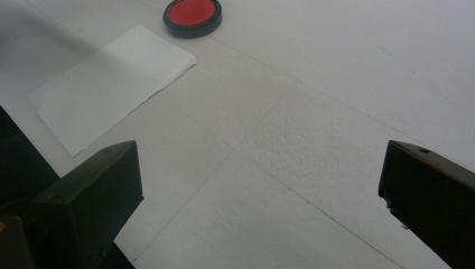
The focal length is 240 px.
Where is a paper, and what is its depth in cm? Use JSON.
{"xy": [83, 102], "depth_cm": 24.0}
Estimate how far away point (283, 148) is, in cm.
19.6
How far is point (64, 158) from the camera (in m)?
0.209
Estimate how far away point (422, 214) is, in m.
0.075
